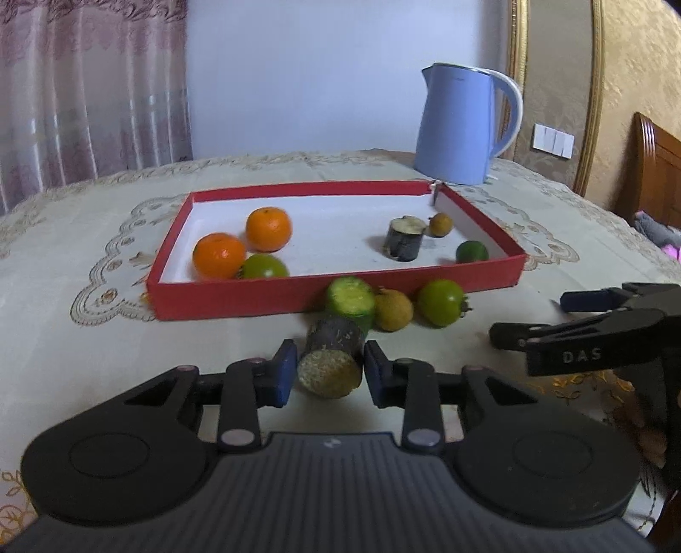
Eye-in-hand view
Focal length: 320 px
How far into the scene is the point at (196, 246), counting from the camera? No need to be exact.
23 cm
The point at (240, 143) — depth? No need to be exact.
118 cm
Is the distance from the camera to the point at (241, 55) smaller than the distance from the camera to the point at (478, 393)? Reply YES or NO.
NO
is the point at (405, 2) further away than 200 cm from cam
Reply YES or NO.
NO
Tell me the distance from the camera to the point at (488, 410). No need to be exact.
7 cm
